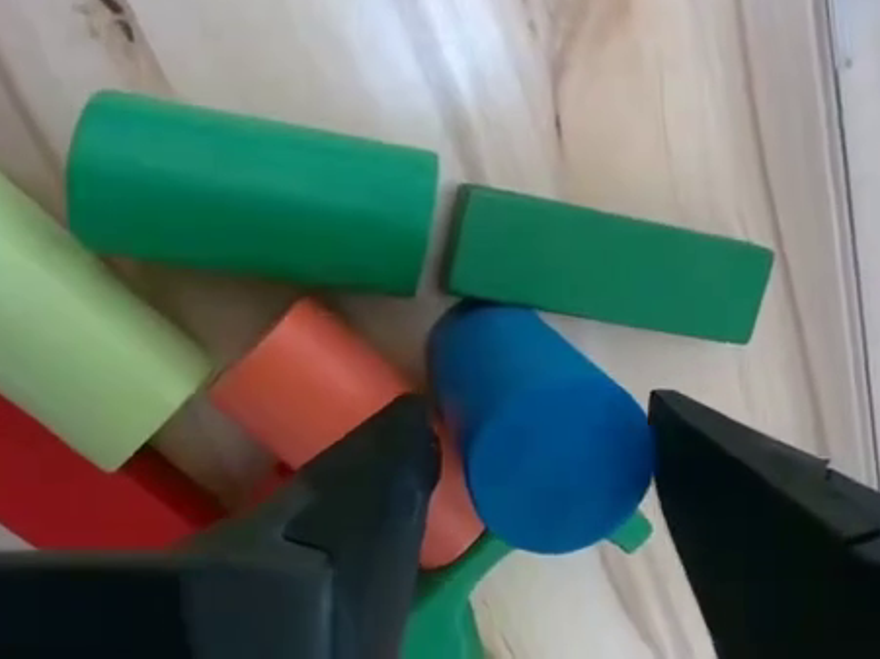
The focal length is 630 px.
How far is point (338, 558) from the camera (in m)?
0.063
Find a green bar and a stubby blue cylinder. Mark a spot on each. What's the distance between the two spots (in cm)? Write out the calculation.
Green bar: at (611, 264), depth ≈ 14.0 cm
Stubby blue cylinder: at (539, 431), depth ≈ 9.3 cm
Difference in the image plane ≈ 3.5 cm
Depth difference = 14.0 − 9.3 = 4.7 cm
Total distance = √(difference in the image plane² + depth difference²) = √(3.5² + 4.7²) = 5.9 cm
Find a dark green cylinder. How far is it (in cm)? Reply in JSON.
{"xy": [252, 192], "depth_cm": 10.9}
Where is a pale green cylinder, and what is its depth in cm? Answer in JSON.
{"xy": [18, 297], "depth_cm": 10.8}
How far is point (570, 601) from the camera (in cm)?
17.6
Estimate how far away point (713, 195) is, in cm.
15.7
